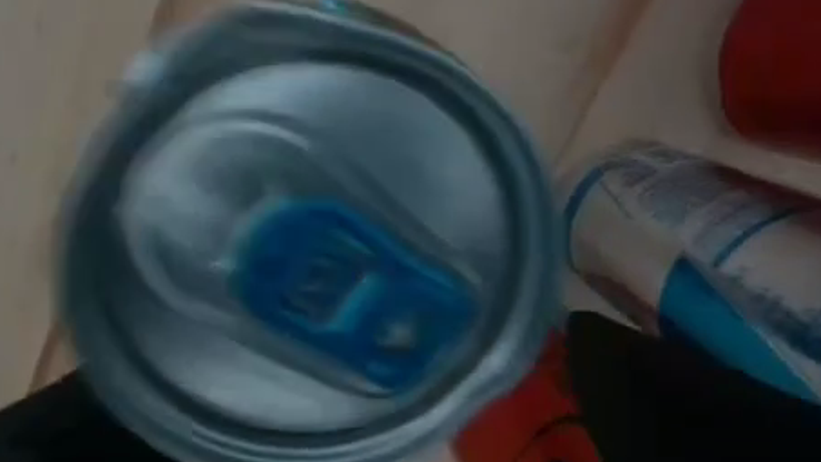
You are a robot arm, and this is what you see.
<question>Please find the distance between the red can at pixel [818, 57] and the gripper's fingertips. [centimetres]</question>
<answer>The red can at pixel [818, 57] is 14.4 centimetres away.</answer>
